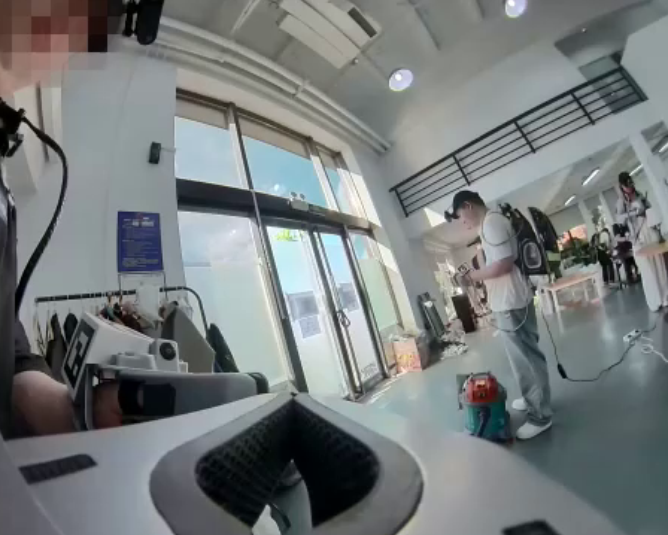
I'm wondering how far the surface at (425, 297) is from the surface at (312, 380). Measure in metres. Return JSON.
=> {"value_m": 3.03}
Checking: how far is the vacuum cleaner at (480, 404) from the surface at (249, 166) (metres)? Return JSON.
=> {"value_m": 3.36}
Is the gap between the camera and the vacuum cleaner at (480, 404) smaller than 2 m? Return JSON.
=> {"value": true}
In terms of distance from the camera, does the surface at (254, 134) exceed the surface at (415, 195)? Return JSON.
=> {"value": false}
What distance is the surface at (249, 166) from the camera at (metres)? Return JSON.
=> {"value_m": 2.72}
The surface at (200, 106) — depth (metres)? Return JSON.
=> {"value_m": 2.46}
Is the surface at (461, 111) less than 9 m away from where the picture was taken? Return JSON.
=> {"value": true}
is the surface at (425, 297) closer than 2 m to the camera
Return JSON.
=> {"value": false}
